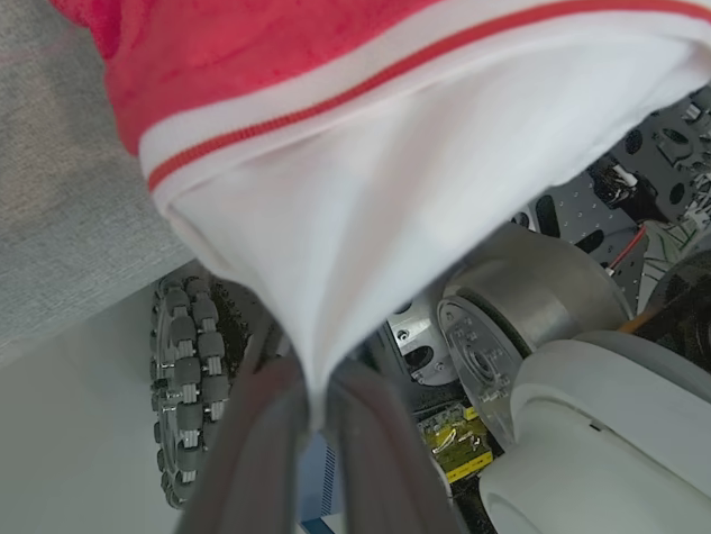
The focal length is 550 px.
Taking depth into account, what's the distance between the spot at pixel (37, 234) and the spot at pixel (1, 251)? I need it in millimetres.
12 millimetres

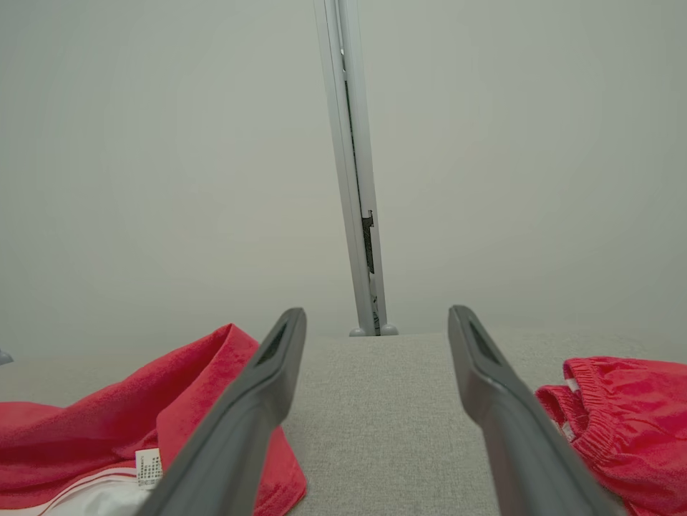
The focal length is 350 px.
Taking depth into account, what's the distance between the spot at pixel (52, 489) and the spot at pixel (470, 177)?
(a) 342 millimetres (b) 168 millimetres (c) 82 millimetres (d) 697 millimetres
d

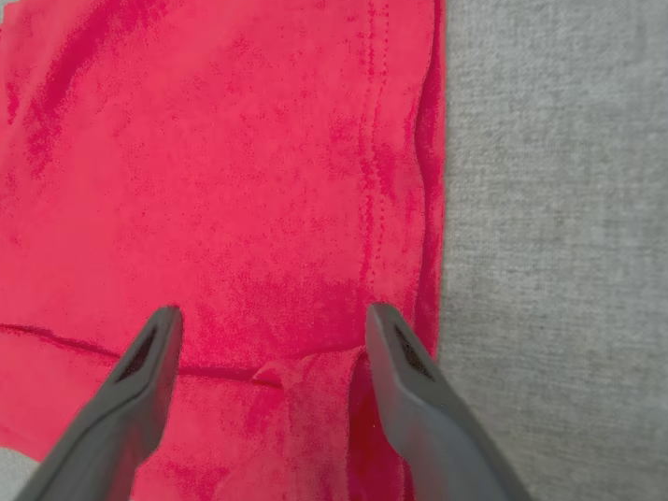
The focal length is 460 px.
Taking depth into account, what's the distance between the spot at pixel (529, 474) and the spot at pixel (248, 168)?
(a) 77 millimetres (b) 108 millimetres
b

